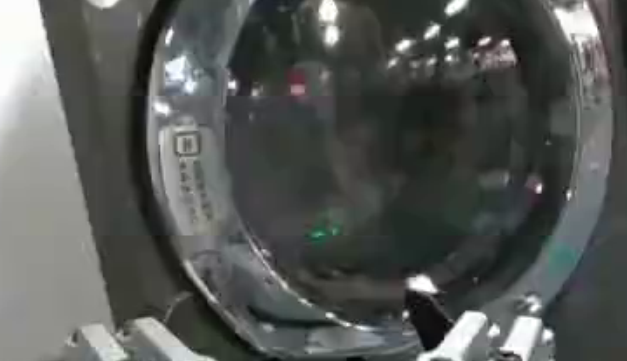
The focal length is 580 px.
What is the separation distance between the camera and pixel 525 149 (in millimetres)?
706

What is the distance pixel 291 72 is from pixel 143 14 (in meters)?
0.172

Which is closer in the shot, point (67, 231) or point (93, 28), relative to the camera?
point (93, 28)

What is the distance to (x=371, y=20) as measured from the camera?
65.9 centimetres

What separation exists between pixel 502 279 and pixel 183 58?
442mm

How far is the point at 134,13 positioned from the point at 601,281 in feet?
2.138

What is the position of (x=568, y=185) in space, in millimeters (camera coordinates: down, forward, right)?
(6, 685, 294)

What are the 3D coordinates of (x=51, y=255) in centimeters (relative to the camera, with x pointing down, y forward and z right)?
(17.2, 128.4, -60.4)

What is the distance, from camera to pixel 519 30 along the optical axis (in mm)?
679

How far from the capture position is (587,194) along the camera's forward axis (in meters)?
0.692

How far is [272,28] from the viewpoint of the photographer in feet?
2.031

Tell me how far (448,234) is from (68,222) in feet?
3.083

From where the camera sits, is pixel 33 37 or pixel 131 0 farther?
pixel 33 37

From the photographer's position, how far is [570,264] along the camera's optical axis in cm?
69.7

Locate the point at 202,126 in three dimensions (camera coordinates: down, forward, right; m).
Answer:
(-0.054, 0.565, -0.111)

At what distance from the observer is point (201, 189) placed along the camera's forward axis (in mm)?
566

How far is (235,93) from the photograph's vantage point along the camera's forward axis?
0.608 meters

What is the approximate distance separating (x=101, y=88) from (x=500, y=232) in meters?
0.486

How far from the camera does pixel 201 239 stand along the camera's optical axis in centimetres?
56.8

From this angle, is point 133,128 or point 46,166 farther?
point 46,166

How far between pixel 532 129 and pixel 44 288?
1.096 m
